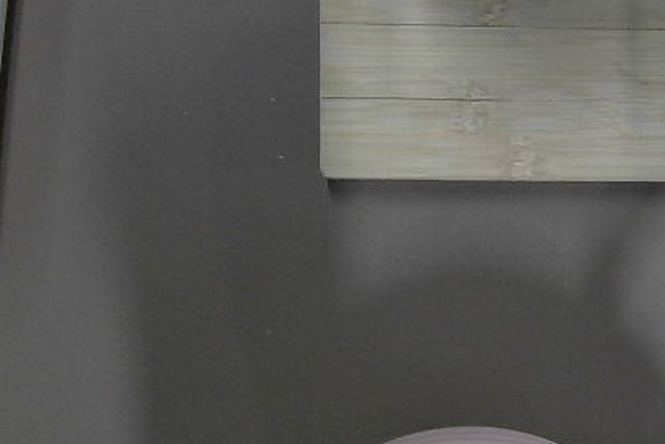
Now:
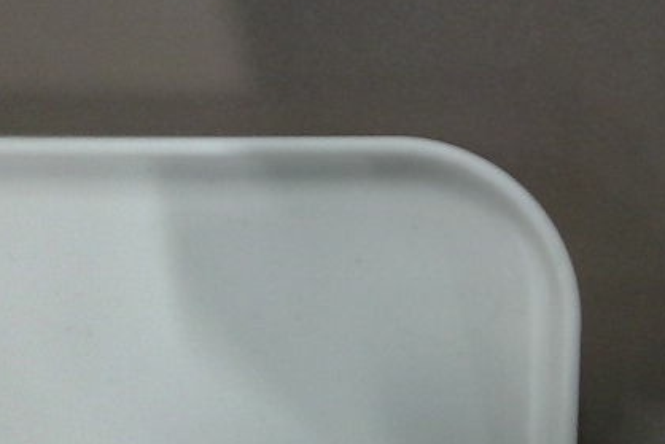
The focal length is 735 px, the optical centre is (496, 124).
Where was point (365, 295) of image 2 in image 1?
out of view
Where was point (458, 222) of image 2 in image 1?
out of view
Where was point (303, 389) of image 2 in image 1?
out of view
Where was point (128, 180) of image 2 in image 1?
out of view
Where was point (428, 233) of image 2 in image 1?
out of view
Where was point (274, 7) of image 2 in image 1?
out of view
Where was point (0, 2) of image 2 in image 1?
out of view
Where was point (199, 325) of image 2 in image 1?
out of view
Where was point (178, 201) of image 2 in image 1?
out of view
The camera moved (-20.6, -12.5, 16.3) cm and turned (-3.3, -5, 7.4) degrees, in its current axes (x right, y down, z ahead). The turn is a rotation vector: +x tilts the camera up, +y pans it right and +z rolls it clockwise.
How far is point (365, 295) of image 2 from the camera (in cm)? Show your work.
In image 1: out of view, so can't triangulate
Depth ≈ 14.7 cm
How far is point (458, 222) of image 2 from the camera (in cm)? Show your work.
In image 1: out of view, so can't triangulate
Depth ≈ 14.7 cm
